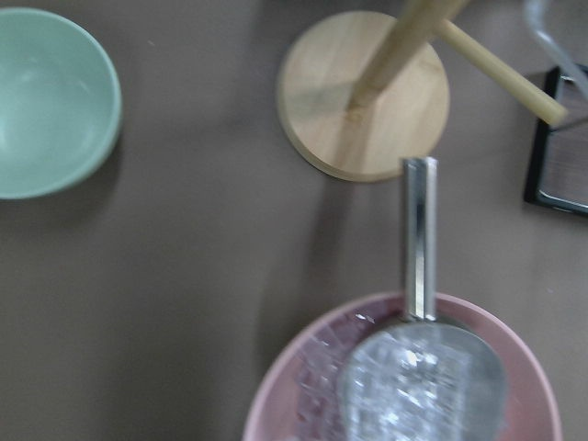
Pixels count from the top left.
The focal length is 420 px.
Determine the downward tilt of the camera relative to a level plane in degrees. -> 82
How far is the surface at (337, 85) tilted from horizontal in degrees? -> 1
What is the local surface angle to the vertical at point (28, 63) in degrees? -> 37
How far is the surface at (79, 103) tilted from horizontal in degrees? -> 16
